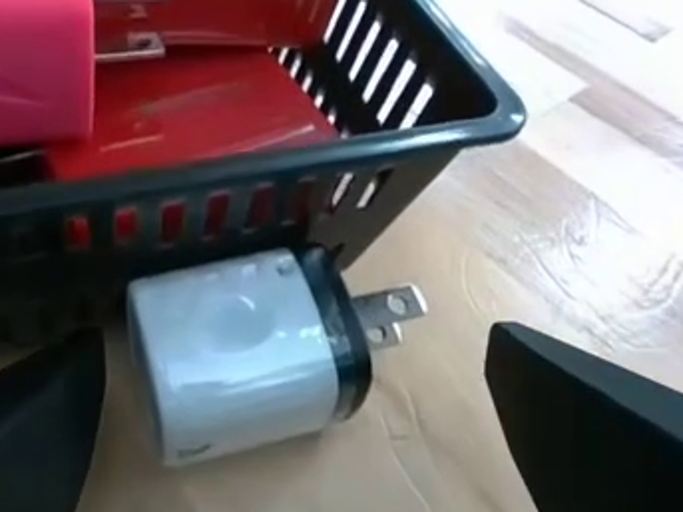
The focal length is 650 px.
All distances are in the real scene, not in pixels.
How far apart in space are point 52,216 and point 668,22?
24.8 centimetres

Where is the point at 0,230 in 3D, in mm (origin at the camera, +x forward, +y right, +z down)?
(83, -47, -4)

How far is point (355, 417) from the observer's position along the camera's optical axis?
126 mm

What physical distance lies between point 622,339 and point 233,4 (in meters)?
0.113

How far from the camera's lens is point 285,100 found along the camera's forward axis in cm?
13.8

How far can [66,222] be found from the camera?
8.9 cm

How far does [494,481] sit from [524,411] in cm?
3.2

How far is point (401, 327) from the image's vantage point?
14.2 centimetres

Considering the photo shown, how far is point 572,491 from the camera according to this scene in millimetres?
89

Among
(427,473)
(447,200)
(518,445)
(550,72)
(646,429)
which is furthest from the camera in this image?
(550,72)

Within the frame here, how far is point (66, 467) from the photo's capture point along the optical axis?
0.280ft

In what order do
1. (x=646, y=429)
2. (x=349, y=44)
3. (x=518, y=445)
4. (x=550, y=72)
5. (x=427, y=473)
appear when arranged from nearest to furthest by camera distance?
(x=646, y=429), (x=518, y=445), (x=427, y=473), (x=349, y=44), (x=550, y=72)

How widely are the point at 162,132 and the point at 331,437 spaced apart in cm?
6.7

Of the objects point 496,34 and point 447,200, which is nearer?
point 447,200

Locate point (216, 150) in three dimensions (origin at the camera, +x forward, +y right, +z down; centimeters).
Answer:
(12.3, -2.4, -2.0)

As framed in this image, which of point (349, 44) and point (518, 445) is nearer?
point (518, 445)

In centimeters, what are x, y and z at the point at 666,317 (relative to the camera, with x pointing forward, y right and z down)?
(16.2, 7.5, 1.4)

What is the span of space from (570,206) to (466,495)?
0.089 metres

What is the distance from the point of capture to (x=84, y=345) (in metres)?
0.094

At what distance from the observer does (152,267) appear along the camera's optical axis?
0.355 ft

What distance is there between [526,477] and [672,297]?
87 mm

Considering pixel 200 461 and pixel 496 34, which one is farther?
pixel 496 34

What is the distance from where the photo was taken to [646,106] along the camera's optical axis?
21.7cm
